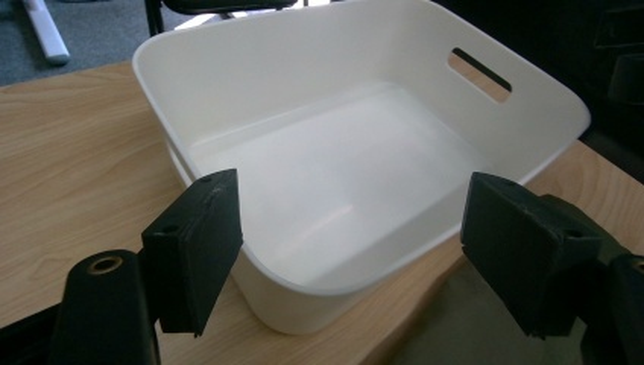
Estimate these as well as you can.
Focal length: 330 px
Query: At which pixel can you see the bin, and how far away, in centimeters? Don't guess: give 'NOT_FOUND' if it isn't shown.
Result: (227, 84), 25.9 centimeters
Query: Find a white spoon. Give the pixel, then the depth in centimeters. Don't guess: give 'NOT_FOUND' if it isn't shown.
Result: NOT_FOUND
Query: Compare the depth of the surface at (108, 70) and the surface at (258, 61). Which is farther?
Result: surface at (108, 70)
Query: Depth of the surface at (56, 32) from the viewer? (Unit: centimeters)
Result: 123.0
